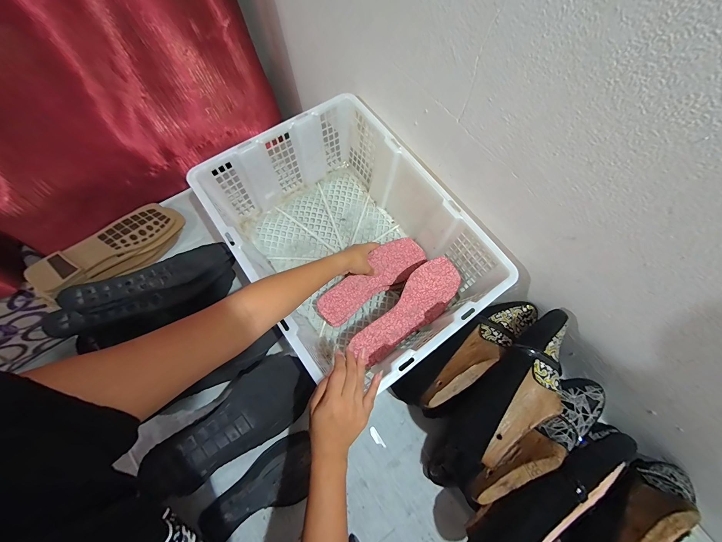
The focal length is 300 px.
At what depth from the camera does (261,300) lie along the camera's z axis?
372 millimetres

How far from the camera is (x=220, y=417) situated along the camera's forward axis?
1.492 feet

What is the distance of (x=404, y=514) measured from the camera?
1.612 ft

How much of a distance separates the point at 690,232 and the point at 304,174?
24.13 inches

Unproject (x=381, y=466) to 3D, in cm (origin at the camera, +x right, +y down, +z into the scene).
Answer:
(3.4, 33.0, 51.4)

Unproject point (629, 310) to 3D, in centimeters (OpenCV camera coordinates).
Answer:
(34.2, 5.0, 38.6)

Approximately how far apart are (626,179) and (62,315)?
2.380 feet

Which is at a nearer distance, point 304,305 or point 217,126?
point 304,305

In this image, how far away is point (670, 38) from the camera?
226 mm

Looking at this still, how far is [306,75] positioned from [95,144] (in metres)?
0.544

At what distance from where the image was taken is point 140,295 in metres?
0.486

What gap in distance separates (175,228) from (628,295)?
0.766 meters

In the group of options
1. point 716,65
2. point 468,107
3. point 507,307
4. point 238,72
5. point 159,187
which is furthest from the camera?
point 159,187

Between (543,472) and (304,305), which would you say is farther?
(304,305)

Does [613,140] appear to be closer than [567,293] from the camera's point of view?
Yes

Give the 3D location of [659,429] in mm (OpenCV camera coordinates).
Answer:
(444, 236, 452)

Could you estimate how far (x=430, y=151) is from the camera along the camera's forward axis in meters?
0.525

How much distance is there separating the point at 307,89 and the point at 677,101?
0.867 metres

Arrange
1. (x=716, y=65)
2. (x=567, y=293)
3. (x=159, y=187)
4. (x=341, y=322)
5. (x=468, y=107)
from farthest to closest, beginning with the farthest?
(x=159, y=187), (x=341, y=322), (x=567, y=293), (x=468, y=107), (x=716, y=65)

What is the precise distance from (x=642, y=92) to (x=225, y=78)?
0.776 metres

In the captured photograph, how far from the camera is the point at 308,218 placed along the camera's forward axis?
0.668 metres

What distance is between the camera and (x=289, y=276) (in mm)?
420

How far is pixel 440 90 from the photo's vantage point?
0.433 m
